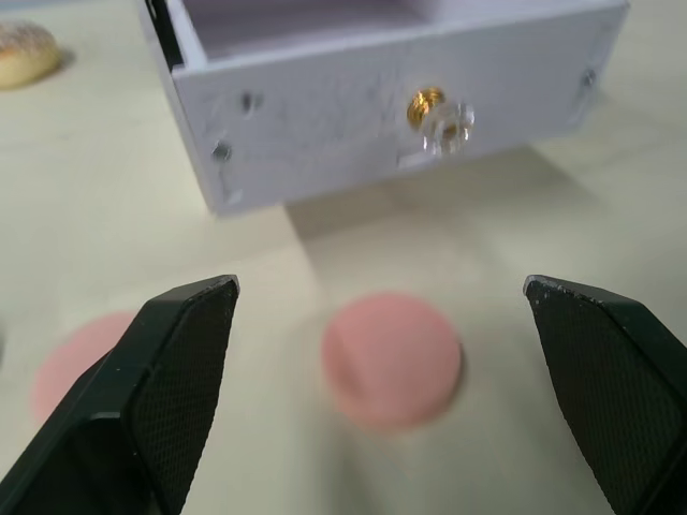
true distance the spot at (143, 398) to the spot at (89, 297) ... 167 mm
true distance the spot at (300, 162) to the spot at (605, 384) ... 110 mm
true distance the spot at (298, 460) to the spot at (183, 320) ... 88 mm
depth to the spot at (661, 327) ... 68 mm
the spot at (89, 297) depth ... 198 mm
more distant of the spot at (143, 398) / the spot at (298, 460) ... the spot at (298, 460)
the spot at (300, 162)-the spot at (183, 320) closer to camera ... the spot at (183, 320)
